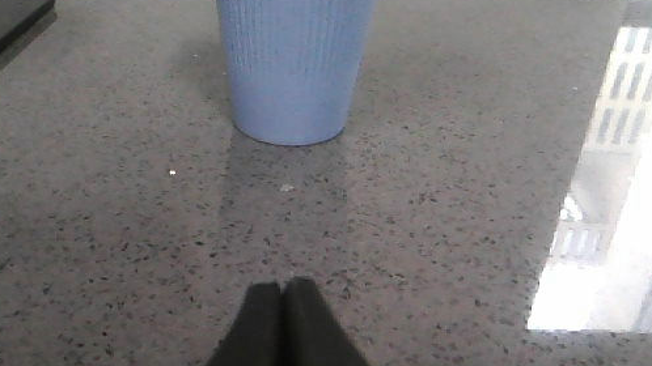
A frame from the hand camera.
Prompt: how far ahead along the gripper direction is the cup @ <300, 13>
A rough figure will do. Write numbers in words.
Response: Six inches.

